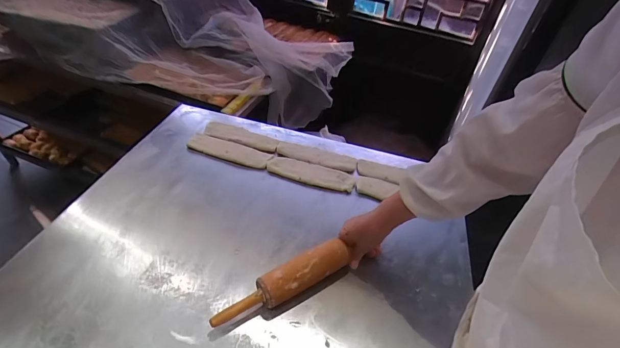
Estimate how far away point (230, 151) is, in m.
0.819
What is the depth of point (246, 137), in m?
0.864
